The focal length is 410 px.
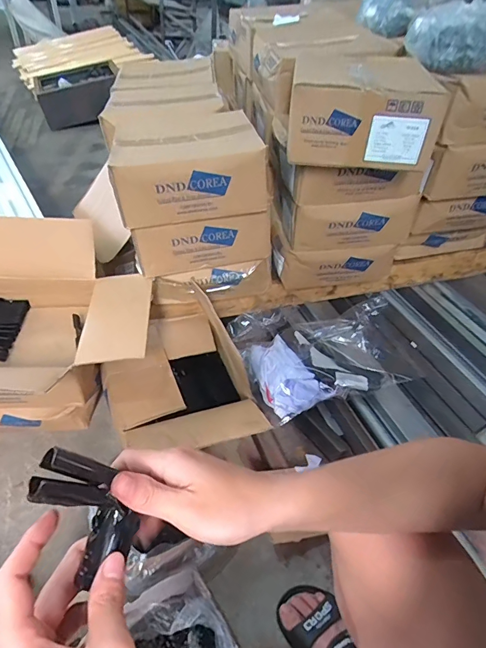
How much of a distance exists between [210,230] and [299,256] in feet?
0.828

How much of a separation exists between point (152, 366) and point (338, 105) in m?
0.654

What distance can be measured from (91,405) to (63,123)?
1.916m

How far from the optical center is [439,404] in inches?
39.12

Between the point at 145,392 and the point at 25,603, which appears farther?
the point at 145,392

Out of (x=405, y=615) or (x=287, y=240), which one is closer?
(x=405, y=615)

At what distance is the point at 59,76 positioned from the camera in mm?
2277

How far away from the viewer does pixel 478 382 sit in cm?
104.6

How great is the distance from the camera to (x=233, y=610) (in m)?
0.717

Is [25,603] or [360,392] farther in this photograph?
[360,392]

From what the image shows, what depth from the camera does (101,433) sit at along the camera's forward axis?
95.6cm

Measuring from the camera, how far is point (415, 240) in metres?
1.122

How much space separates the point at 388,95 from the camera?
27.46 inches

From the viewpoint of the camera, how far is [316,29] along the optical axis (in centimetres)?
114.5

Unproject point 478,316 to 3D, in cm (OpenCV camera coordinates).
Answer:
(71.0, -2.3, 122.2)

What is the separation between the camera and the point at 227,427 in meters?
0.760

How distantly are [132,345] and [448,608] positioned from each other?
24.73 inches

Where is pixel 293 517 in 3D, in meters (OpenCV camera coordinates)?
(0.039, 0.148, 0.312)

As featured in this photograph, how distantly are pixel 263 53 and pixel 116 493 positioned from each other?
1.107 metres

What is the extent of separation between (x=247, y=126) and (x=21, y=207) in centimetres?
82.0

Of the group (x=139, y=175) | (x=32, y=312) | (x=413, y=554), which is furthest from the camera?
(x=32, y=312)

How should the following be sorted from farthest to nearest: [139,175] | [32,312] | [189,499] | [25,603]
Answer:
1. [32,312]
2. [139,175]
3. [189,499]
4. [25,603]

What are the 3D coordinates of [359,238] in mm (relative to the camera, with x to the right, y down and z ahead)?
(288, -214, 1010)
